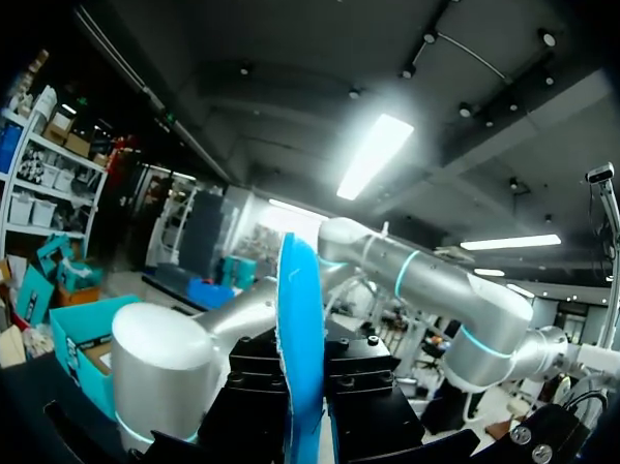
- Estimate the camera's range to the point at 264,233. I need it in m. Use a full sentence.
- From where the picture was taken, the point at 264,233 is about 6.185 m away.
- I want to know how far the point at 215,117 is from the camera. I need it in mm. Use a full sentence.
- The point at 215,117 lies at roughly 3597 mm from the camera.
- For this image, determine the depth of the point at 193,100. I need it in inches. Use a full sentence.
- Measured from the camera, the point at 193,100 is 107.6 in away.
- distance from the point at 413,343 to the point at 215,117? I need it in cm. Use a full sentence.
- The segment joining the point at 413,343 and the point at 215,117 has a length of 476.4 cm.
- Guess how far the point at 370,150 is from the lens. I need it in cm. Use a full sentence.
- From where the picture was taken, the point at 370,150 is about 204.0 cm away.
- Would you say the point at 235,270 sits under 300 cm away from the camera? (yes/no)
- Yes
